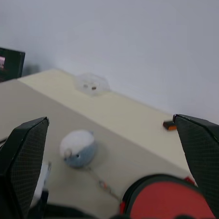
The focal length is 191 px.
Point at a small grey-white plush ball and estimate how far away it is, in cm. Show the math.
Pixel: (78, 148)
Edge pixels: (71, 131), (85, 166)
Apparent size = √((85 - 71)² + (166 - 131)²) = 38 px
Real size ≈ 7.6 cm
Depth = focal length · real size / apparent size = 191 · 7.6 / 38 = 38.2 cm
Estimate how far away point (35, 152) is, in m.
0.082
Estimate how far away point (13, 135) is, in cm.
7.5
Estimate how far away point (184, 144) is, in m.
0.095
